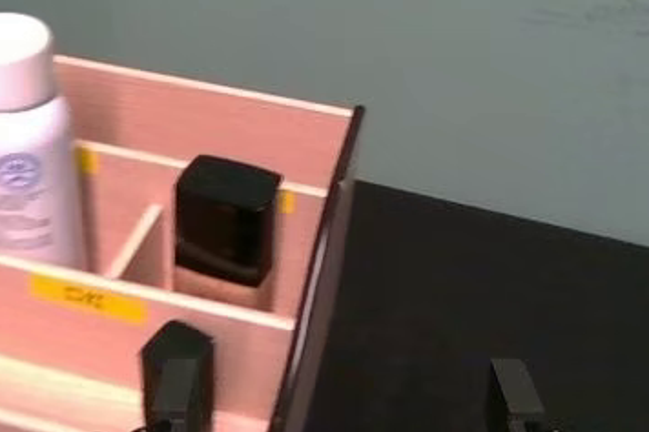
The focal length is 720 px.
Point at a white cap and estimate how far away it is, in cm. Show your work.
Location: (4, 64)
Edges: (3, 13), (3, 110)
Apparent size = 110 - 13 = 97 px
Actual size ≈ 3.8 cm
Depth = focal length × actual size / apparent size = 720 × 3.8 / 97 = 28.2 cm
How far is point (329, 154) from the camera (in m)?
0.36
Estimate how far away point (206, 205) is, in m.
0.27
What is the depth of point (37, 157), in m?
0.28
